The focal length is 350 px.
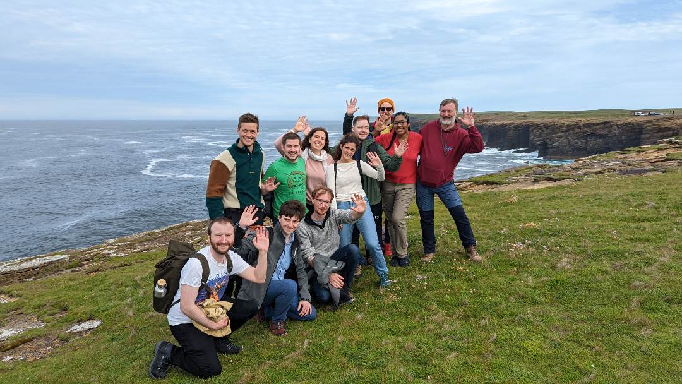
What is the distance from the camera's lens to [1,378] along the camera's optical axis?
26.7 feet

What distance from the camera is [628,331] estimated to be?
6621 mm

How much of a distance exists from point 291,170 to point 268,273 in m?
2.70

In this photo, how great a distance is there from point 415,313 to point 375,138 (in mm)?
5548

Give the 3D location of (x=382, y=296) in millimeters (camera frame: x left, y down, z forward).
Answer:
(-1126, 2803, 9273)

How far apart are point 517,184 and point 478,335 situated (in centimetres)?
3021

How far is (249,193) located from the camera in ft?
29.5

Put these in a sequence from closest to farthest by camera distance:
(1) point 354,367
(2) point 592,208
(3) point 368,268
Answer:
(1) point 354,367, (3) point 368,268, (2) point 592,208

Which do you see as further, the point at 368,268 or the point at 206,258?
the point at 368,268

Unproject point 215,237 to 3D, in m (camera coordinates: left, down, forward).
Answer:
(2.36, 0.85, 6.50)

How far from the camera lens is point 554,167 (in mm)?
46969

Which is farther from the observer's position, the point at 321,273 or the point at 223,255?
the point at 321,273

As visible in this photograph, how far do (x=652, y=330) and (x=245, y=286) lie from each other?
8352 millimetres

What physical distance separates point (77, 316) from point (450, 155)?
13676 mm

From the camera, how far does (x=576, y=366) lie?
5.87 meters

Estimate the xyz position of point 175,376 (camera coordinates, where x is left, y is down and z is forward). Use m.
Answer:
(3.31, 3.67, 6.90)

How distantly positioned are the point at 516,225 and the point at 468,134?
7.03 m

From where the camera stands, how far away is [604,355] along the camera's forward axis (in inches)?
237

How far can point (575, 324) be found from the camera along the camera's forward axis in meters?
7.05

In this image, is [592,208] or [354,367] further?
[592,208]

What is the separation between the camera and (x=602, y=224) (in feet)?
43.1

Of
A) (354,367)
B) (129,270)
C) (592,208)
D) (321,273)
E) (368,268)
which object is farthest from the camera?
(129,270)

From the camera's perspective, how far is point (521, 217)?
651 inches
